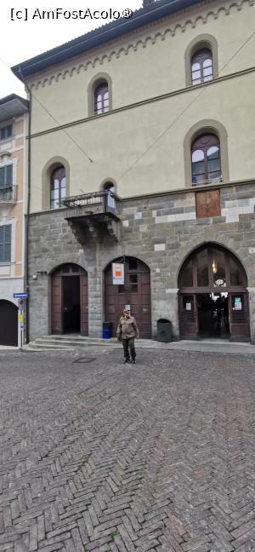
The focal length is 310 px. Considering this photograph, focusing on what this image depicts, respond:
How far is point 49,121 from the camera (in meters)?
17.0

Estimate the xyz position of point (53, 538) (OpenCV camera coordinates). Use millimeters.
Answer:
(-637, 2272, 2656)

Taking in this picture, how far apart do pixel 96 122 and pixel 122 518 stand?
1631 cm

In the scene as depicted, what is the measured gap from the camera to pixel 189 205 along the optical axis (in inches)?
525

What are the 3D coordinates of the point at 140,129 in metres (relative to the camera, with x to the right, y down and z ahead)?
(0.63, -6.92, 14.55)

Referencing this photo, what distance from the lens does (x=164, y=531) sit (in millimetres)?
2736

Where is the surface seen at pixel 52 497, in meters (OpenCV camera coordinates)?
(-0.80, 2.33, 3.24)

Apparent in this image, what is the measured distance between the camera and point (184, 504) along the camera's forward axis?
10.1ft

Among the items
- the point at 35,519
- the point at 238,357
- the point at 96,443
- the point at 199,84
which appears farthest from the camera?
the point at 199,84

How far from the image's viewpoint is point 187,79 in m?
13.8

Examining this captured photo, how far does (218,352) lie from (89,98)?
13966 mm

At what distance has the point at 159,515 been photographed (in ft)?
9.60

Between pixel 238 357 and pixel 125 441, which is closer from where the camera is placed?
pixel 125 441

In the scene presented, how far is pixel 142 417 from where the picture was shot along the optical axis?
532cm

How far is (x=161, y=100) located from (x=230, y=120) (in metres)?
3.45

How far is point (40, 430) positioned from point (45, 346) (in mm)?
10298

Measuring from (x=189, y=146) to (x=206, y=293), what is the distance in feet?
21.6

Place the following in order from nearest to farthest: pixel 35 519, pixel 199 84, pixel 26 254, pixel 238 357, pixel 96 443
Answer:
pixel 35 519, pixel 96 443, pixel 238 357, pixel 199 84, pixel 26 254

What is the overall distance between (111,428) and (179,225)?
33.1ft

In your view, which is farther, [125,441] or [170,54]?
[170,54]

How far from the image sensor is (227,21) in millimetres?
13055

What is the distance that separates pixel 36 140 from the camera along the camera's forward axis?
686 inches

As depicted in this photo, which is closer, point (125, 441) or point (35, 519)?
point (35, 519)
